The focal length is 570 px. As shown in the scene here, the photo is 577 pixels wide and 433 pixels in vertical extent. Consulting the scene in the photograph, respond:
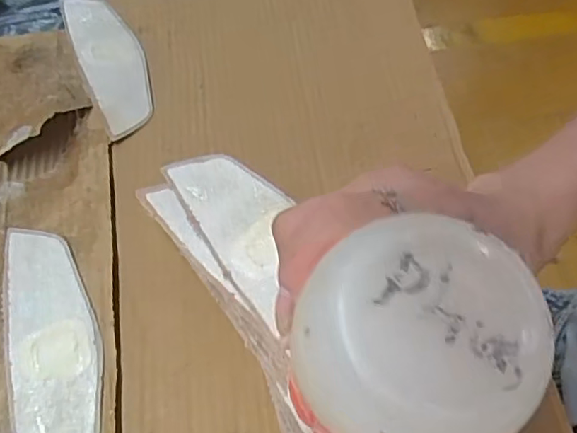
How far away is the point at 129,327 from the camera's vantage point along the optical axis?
325 mm

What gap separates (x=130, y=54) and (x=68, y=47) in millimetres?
53

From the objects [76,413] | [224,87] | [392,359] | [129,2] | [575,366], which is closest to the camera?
[392,359]

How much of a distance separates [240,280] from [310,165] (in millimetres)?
137

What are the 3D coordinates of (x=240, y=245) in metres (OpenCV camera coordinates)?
(-0.025, 0.015, 0.292)

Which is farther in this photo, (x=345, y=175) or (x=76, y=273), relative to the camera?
(x=345, y=175)

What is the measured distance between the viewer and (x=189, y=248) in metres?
0.300

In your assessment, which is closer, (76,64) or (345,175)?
(345,175)

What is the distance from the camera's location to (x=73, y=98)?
413 millimetres

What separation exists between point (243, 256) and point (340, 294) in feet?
0.490

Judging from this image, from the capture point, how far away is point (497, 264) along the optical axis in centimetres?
15.1

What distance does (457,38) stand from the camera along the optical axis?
5.245ft

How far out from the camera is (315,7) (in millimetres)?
480

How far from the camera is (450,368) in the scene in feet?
0.455

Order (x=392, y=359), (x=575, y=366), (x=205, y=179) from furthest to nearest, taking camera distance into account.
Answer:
(x=575, y=366) > (x=205, y=179) > (x=392, y=359)

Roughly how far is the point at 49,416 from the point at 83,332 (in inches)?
1.90

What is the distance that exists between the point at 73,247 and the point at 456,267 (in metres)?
0.265

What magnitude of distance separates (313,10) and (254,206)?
241mm

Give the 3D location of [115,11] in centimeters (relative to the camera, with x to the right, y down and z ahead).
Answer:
(-14.8, -17.4, 48.4)

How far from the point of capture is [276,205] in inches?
11.92

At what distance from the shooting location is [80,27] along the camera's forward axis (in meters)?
0.464

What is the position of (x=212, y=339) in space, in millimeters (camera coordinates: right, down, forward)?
(-43, 70, 317)

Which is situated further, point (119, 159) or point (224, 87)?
point (224, 87)
